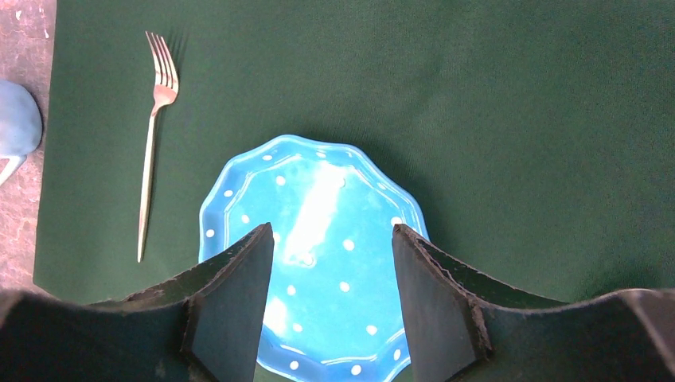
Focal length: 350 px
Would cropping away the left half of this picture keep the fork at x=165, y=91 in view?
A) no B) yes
A) no

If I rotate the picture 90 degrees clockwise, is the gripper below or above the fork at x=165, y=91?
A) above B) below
B) below

